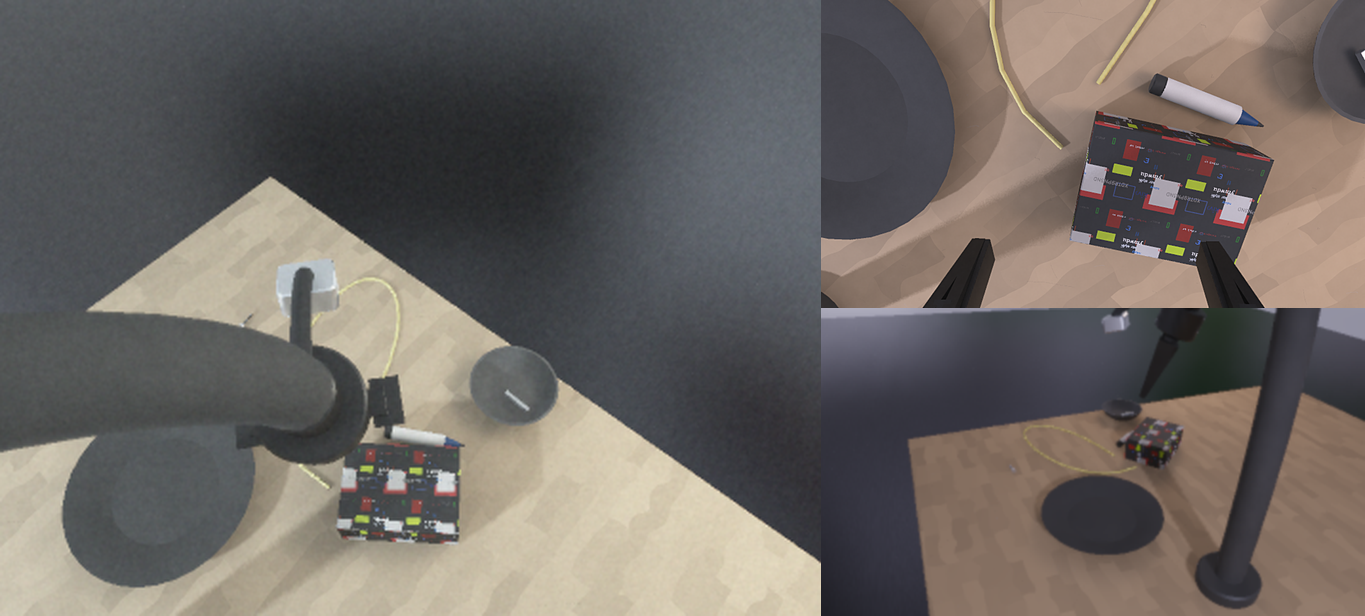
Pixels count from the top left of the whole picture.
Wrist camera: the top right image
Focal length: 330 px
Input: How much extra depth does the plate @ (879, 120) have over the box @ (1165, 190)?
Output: 3.7 centimetres
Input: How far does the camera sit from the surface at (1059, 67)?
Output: 25.4 centimetres
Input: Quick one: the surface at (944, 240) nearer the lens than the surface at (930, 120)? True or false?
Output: false
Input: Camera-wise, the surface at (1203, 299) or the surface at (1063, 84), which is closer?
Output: the surface at (1063, 84)
